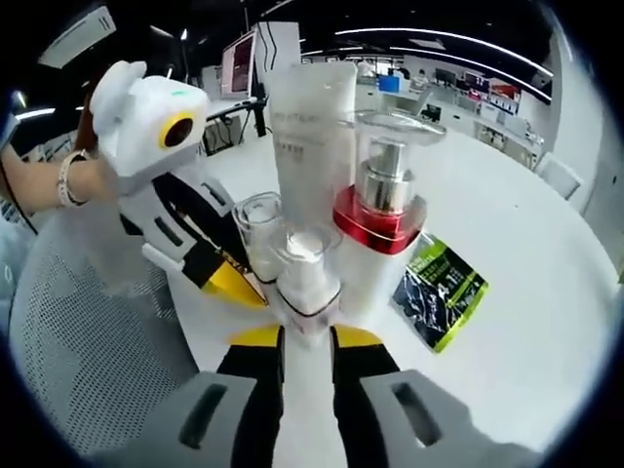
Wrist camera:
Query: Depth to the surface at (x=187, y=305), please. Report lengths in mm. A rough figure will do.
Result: ~188 mm
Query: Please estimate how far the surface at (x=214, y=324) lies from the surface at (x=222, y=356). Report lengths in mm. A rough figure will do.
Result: ~36 mm
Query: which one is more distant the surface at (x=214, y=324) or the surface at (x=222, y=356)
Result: the surface at (x=214, y=324)
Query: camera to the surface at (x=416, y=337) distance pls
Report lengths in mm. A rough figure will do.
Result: ~150 mm
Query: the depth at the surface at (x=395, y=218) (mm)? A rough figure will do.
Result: ~75 mm
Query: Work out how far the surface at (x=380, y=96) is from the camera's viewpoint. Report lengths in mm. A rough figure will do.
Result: ~2031 mm
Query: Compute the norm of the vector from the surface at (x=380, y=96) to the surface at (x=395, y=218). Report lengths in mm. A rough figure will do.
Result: ~2739 mm
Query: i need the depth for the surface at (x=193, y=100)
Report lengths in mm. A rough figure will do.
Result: ~90 mm
